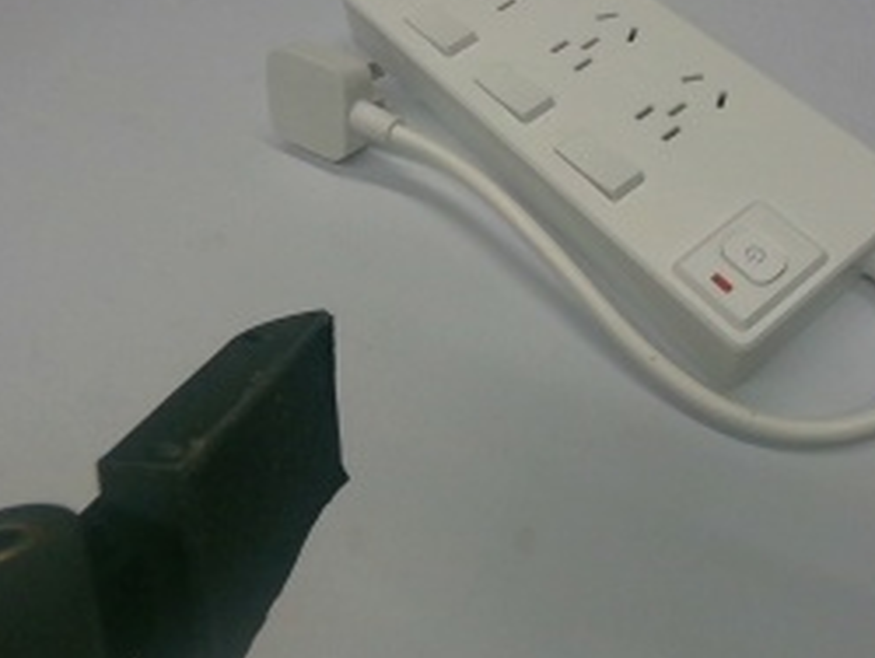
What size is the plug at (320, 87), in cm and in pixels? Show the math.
Actual span ≈ 3.8 cm
Opposite edges: (320, 47), (320, 155)
Span in the image = 155 - 47 = 108 px
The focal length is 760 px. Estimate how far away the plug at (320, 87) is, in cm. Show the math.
Depth = focal length * actual span / span in the image = 760 * 3.8 / 108 = 26.7 cm
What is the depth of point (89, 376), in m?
0.241
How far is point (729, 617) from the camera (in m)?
0.196
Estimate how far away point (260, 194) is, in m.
0.276
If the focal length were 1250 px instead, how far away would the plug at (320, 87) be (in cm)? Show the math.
Depth = focal length * actual span / span in the image = 1250 * 3.8 / 108 = 44.0 cm
